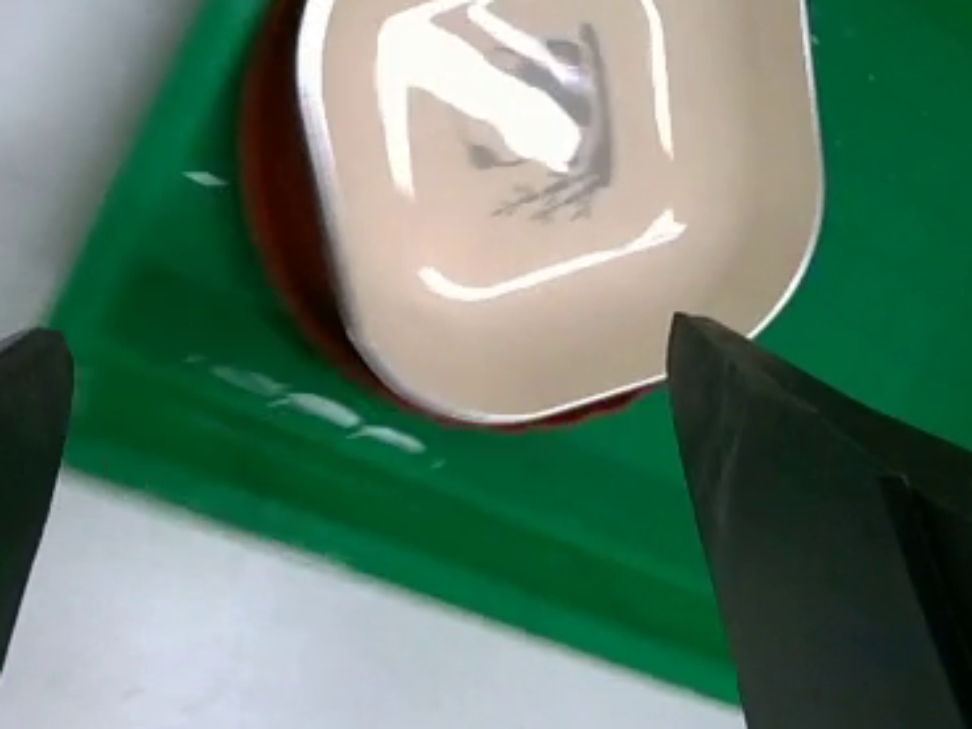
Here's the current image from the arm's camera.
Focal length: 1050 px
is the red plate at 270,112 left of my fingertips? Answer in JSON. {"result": true}
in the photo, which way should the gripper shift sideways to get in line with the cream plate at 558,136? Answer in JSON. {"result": "right"}
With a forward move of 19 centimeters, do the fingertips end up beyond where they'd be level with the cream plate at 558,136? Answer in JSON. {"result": true}
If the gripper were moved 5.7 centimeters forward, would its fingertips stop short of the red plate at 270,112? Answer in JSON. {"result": true}
